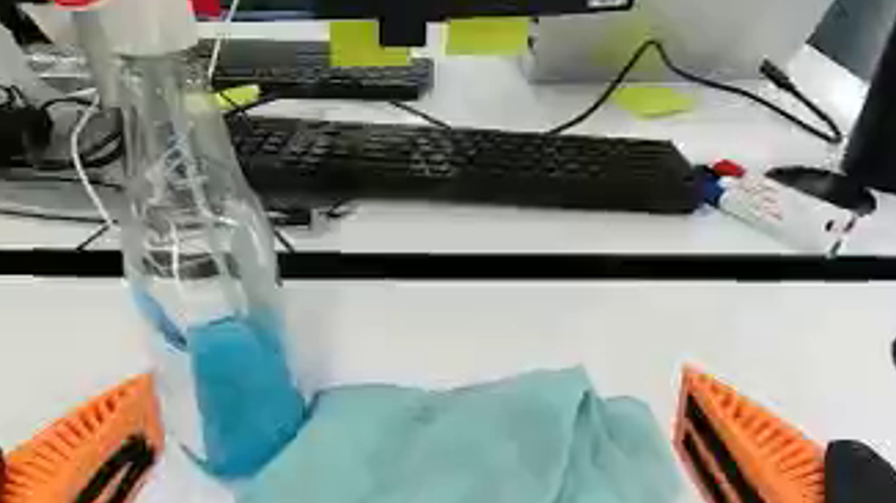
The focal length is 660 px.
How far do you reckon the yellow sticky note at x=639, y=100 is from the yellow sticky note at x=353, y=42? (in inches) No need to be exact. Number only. 14
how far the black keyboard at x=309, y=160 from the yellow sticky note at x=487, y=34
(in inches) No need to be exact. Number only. 8
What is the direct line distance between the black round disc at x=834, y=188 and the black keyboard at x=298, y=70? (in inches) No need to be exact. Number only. 22
